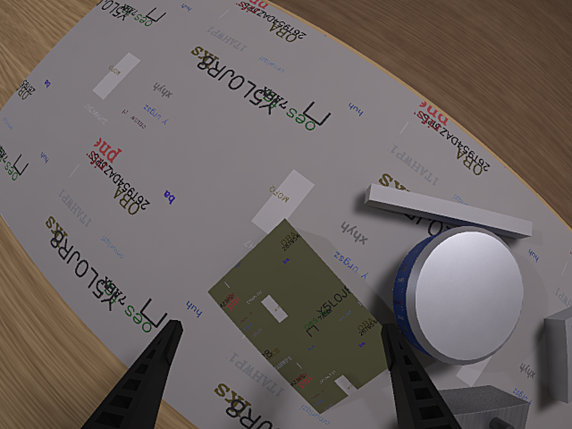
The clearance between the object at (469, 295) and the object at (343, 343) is 0.3 inches.
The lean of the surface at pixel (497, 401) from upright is 0 degrees.
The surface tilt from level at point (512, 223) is 0 degrees.
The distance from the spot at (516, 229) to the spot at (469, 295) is 2.8 inches.
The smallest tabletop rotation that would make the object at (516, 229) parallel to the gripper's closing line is 11 degrees.
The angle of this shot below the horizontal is 79 degrees.
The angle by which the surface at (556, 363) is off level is 90 degrees.
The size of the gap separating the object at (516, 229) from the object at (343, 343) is 1.9 inches.
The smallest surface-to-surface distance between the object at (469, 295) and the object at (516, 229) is 0.3 inches.
